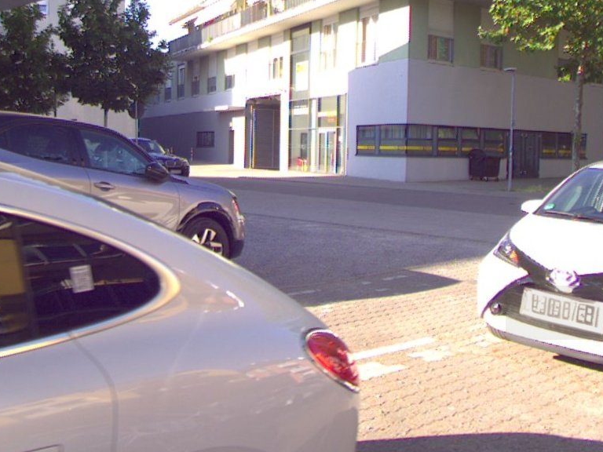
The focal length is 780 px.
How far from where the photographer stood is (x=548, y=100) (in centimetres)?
4198

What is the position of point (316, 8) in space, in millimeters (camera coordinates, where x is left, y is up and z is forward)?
(-685, 10494, 38727)

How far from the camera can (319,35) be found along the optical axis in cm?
4079

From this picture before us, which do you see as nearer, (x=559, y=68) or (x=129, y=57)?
(x=129, y=57)

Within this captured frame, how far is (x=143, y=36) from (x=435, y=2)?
1430 centimetres

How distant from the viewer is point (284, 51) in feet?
146

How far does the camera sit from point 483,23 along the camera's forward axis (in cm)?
3130

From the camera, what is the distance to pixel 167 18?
59575mm

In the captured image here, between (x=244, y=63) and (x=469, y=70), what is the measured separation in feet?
58.8

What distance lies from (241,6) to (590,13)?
2195 centimetres

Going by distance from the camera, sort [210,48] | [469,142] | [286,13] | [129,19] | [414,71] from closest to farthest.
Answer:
[129,19]
[414,71]
[469,142]
[286,13]
[210,48]

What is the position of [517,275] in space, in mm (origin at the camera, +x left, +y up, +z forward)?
(-1542, -331, 5939)

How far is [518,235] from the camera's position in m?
6.14

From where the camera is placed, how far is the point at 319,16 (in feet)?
134

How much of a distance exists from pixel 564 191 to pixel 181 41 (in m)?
53.1

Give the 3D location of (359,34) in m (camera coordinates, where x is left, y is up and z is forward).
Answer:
(-2.72, 8.82, 37.36)

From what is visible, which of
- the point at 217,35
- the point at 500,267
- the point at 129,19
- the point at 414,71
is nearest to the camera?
the point at 500,267

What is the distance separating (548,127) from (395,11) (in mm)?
12443

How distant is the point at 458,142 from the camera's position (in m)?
36.4

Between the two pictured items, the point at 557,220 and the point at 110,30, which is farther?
the point at 110,30

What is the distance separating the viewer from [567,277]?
5592 mm

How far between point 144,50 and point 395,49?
13292 millimetres

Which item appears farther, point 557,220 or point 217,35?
point 217,35
